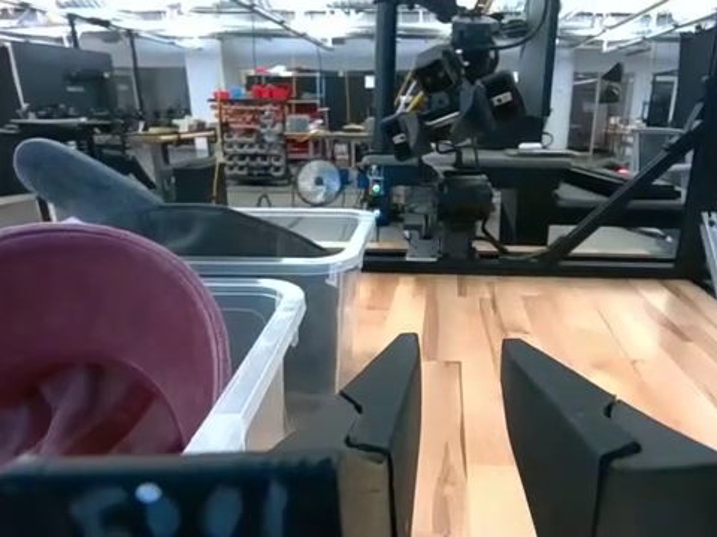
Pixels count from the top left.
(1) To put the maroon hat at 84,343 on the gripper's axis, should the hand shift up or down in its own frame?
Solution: Down
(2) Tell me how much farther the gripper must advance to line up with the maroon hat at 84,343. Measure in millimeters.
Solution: Approximately 111 mm
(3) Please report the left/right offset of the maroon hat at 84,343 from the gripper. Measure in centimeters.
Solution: Left 17.6 cm
